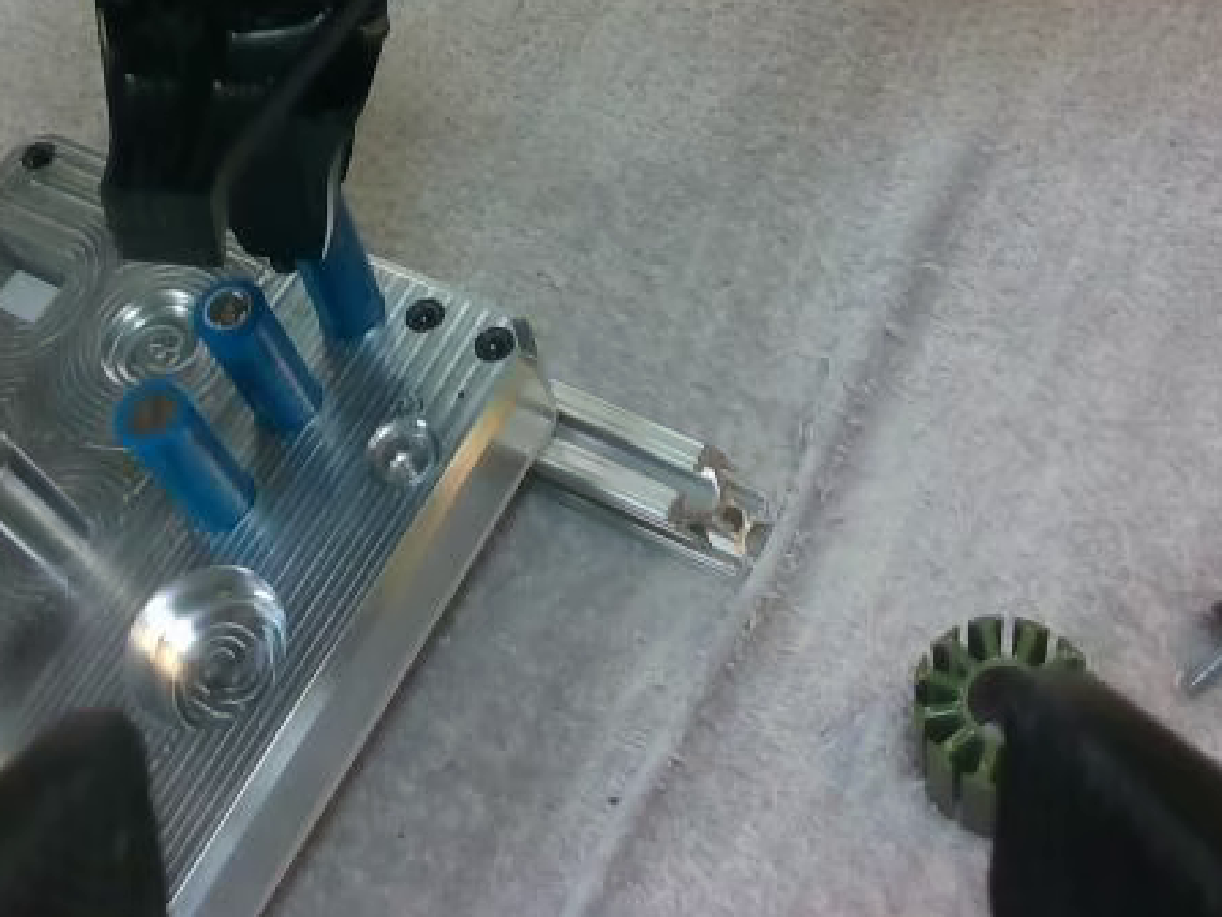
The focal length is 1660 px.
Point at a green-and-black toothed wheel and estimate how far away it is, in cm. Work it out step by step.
Location: (958, 740)
Opposite edges: (930, 792), (1026, 620)
Apparent span = √((1026 - 930)² + (792 - 620)²) = 197 px
True span ≈ 4.7 cm
Depth = focal length × true span / apparent span = 1660 × 4.7 / 197 = 39.6 cm
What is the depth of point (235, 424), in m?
0.431
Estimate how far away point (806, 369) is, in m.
0.470
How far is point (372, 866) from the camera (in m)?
0.420
